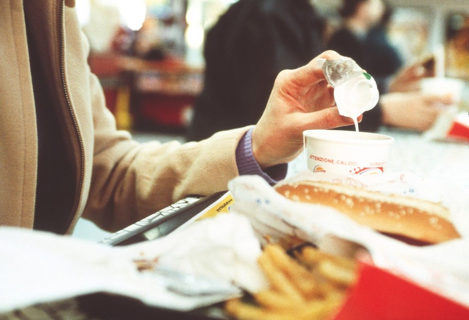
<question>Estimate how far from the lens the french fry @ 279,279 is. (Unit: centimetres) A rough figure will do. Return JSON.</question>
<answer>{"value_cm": 42}</answer>
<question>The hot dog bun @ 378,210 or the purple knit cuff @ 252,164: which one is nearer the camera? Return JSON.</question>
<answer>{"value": "hot dog bun"}</answer>
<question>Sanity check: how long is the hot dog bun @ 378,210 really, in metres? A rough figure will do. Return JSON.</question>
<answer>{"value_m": 0.16}</answer>
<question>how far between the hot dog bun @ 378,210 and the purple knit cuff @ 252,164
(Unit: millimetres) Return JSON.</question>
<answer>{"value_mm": 212}</answer>
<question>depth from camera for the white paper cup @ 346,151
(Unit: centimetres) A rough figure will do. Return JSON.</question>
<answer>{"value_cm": 56}</answer>
